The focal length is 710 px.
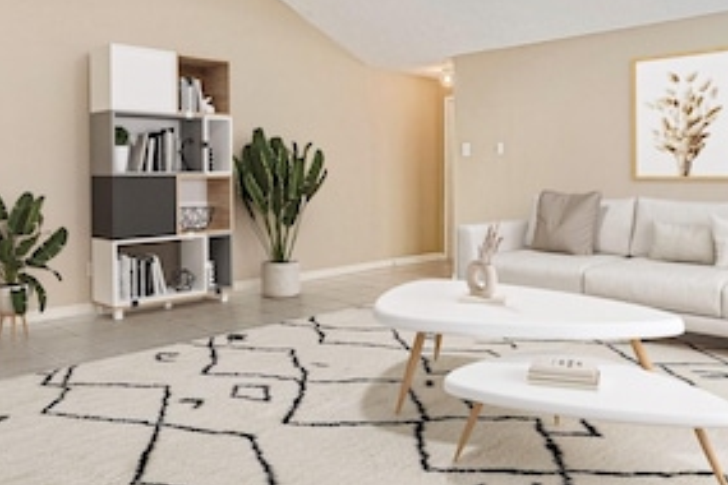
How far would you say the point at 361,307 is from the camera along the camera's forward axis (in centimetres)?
550

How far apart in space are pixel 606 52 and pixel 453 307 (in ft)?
11.5

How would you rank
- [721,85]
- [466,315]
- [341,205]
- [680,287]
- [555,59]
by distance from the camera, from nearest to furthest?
[466,315] < [680,287] < [721,85] < [555,59] < [341,205]

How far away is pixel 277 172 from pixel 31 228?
2.04m

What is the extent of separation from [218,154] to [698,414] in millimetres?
4478

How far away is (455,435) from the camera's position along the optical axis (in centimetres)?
283

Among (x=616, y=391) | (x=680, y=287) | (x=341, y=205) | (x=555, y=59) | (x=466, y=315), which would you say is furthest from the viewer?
(x=341, y=205)

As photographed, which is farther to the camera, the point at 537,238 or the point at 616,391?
the point at 537,238

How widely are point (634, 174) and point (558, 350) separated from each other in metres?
2.12

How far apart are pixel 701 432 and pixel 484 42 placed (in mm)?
4687

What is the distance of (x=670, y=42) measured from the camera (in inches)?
204

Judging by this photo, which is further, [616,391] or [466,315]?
[466,315]

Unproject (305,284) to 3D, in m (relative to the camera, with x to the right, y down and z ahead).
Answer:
(-0.52, 0.36, 6.67)

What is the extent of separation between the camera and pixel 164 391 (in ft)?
11.4

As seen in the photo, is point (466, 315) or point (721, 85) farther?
point (721, 85)

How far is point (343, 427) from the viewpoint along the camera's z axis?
2959 millimetres

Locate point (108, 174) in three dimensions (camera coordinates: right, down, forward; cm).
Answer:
(-180, -50, 517)

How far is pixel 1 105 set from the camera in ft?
16.0

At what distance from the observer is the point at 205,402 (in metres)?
3.32

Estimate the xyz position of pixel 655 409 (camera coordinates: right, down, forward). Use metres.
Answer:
(0.87, 0.49, 2.13)

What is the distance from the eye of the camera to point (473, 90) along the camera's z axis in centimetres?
662

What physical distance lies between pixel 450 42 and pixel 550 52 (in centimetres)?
93

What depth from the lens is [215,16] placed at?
6.06 meters
